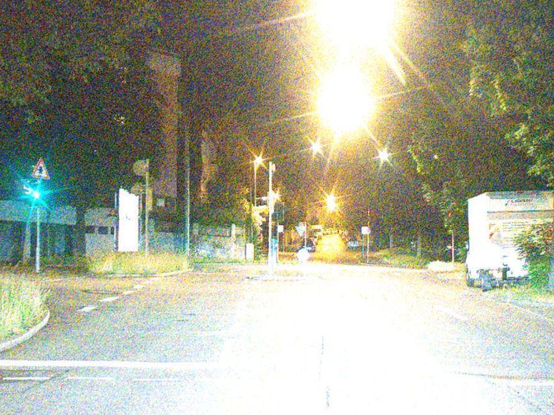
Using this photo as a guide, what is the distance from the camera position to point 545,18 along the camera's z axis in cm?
2513

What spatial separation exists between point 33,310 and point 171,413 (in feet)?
28.5

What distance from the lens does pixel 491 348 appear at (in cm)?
1518

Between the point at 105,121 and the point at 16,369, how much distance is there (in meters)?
38.7

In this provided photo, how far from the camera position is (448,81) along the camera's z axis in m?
47.2

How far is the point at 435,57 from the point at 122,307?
2308 cm

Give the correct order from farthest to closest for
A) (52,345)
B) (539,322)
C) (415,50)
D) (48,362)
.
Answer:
(415,50)
(539,322)
(52,345)
(48,362)

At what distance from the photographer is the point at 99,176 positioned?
49491mm

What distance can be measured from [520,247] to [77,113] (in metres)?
26.2

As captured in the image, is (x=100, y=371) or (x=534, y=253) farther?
(x=534, y=253)

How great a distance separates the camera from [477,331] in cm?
1779

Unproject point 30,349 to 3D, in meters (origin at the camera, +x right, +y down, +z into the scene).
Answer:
(-3.42, 1.89, 14.50)

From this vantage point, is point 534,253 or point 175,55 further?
point 175,55

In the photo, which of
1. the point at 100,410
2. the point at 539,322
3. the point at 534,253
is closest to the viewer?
the point at 100,410

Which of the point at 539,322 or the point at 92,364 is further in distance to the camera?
the point at 539,322

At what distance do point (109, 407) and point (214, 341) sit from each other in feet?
20.1

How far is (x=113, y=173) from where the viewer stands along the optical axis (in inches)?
1923

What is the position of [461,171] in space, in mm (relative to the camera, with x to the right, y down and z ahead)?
(7732, -1451, 42312)

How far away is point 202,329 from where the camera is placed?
17782 millimetres

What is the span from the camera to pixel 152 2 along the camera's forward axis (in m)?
20.2

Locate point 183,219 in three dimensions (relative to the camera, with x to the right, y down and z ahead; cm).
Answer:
(-625, 82, 6996)

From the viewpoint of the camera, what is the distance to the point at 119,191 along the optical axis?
181 ft

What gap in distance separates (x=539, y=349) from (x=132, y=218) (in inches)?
1743
